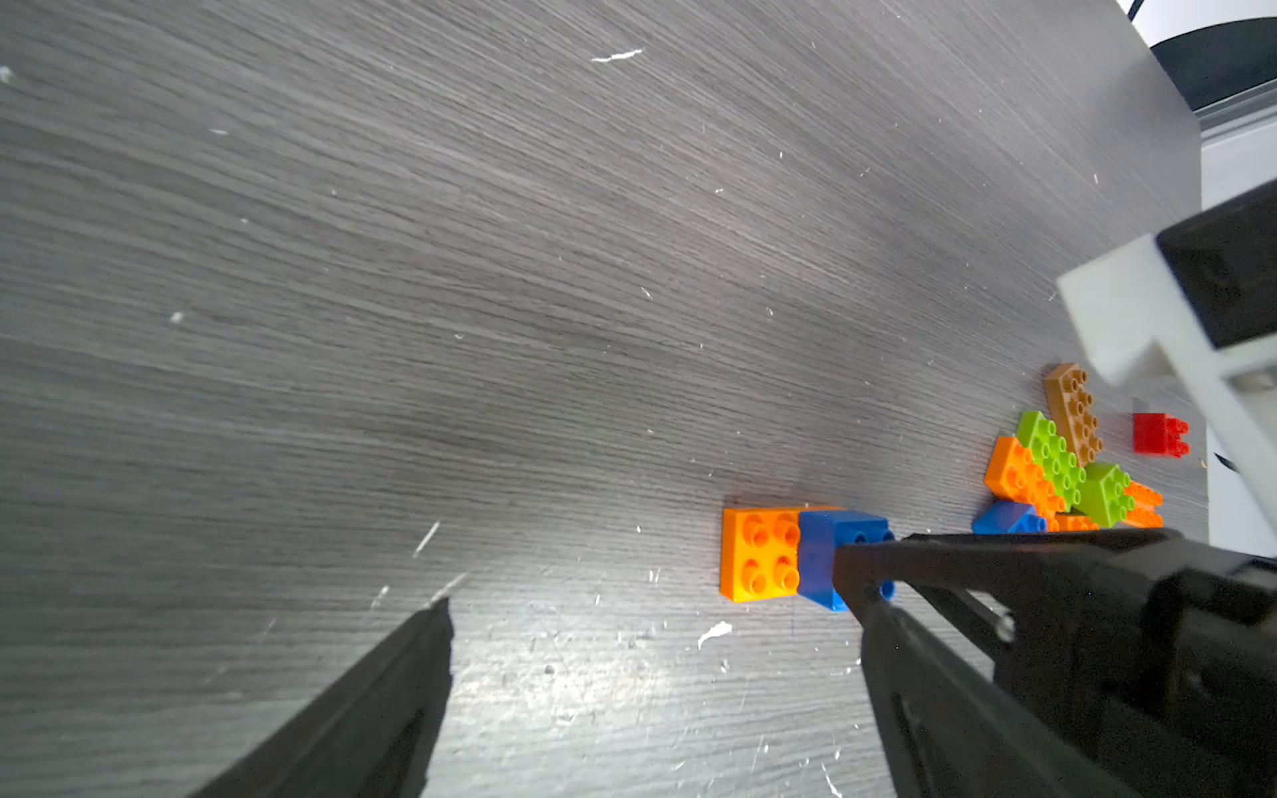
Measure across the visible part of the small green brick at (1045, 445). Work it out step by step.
True size ≈ 7.1 cm
Opposite edges: (1023, 413), (1081, 497)
Size in pixels = sqrt((1081 - 1023)^2 + (497 - 413)^2) = 102 px
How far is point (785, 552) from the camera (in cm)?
18.0
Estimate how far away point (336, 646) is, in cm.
12.2
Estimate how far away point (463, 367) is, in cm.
14.2
